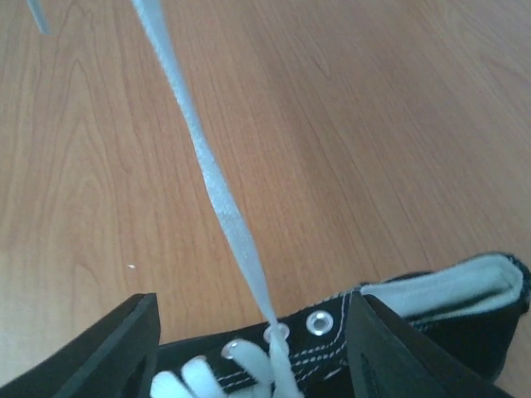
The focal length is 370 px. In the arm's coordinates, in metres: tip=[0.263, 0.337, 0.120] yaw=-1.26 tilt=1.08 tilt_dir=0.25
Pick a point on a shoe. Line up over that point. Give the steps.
Shoe: pixel (468, 305)
Spot straight below the gripper: (236, 354)
Error right in the picture ≈ 0.099 m
Error up in the picture ≈ 0.023 m
Picture right, in the arm's axes = (cos(yaw), sin(yaw)) = (cos(-1.26), sin(-1.26)) = (0.306, -0.952)
Picture up, in the arm's axes = (-sin(yaw), cos(yaw)) = (0.952, 0.306)
Move = error right * picture right + error up * picture up = 0.099 * (0.306, -0.952) + 0.023 * (0.952, 0.306) = (0.052, -0.087) m
Target = tip + move = (0.263, 0.337) + (0.052, -0.087) = (0.315, 0.250) m
Distance to move = sqrt(0.052^2 + (-0.087)^2) = 0.101 m
Lined up already (within 0.02 m)? 0.101 >= 0.02, so no
